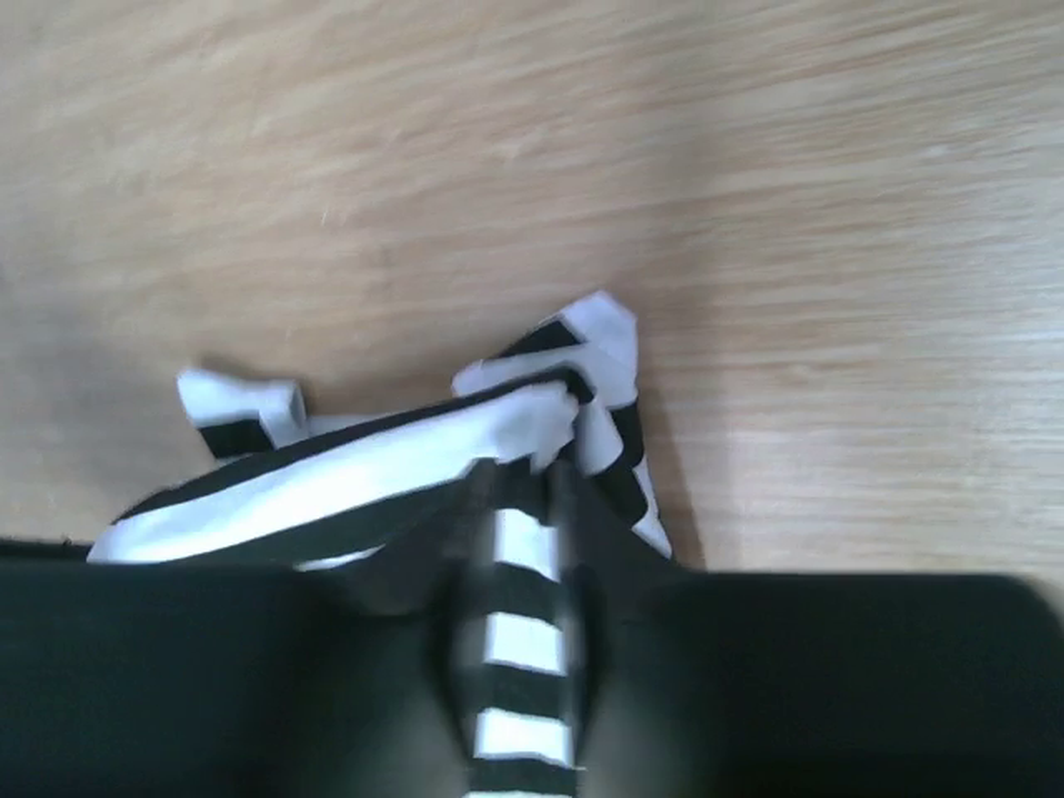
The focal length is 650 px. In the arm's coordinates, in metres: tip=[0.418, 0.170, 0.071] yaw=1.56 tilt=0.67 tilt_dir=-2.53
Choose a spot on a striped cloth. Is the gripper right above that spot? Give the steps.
Striped cloth: pixel (311, 491)
Going straight down, the gripper lands at: (532, 467)
Offset right in the picture ≈ -0.058 m
Offset up in the picture ≈ -0.014 m
Picture right, in the arm's axes = (cos(yaw), sin(yaw)) = (cos(1.56), sin(1.56)) = (0.011, 1.000)
Picture up, in the arm's axes = (-sin(yaw), cos(yaw)) = (-1.000, 0.011)
Move = offset right × picture right + offset up × picture up = -0.058 × (0.011, 1.000) + (-0.014) × (-1.000, 0.011) = (0.013, -0.058) m
New position = tip + move = (0.418, 0.170) + (0.013, -0.058) = (0.431, 0.112) m
Distance to move = √(0.013² + (-0.058)²) = 0.059 m
Lined up (within 0.02 m)? 0.059 ≥ 0.02, so no
